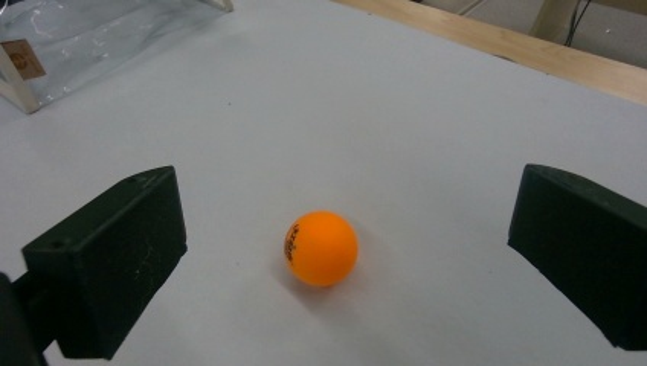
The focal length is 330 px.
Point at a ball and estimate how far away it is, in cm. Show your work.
Position in the image: (321, 249)
Endpoints: (321, 211), (321, 285)
Apparent size = 285 - 211 = 74 px
True size ~ 3.9 cm
Depth = focal length * true size / apparent size = 330 * 3.9 / 74 = 17.4 cm
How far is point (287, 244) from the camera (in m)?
0.174
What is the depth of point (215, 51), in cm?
35.4
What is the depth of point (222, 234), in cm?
21.3
